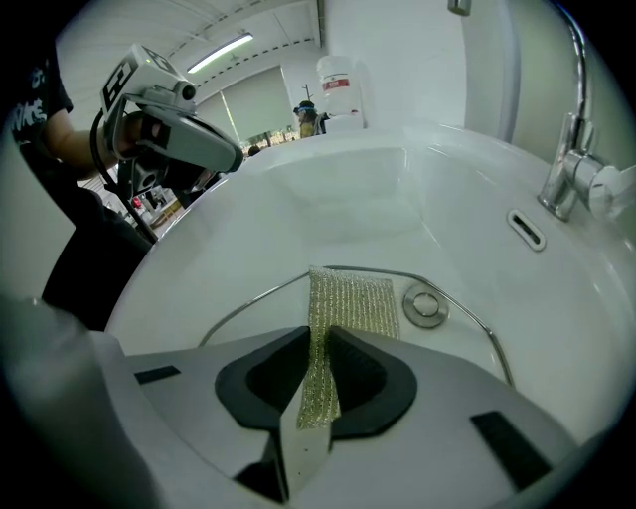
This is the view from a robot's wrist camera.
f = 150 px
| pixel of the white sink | x=327, y=198 |
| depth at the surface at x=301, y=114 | 138 centimeters. |
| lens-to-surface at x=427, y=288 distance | 18 centimeters. |
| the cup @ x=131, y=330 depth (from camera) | Can't see any cup. |
